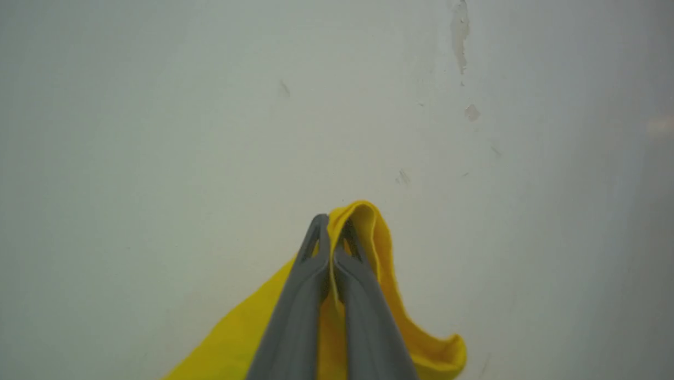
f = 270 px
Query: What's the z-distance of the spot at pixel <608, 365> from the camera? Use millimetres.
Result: About 291 millimetres
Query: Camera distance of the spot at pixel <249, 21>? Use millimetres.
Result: About 213 millimetres
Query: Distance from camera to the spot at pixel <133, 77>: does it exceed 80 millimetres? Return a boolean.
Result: True
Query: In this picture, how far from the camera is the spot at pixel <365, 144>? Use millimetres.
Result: About 230 millimetres
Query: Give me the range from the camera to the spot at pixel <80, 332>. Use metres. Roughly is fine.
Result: About 0.17 metres
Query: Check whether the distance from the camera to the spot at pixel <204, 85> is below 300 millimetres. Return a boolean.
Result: True
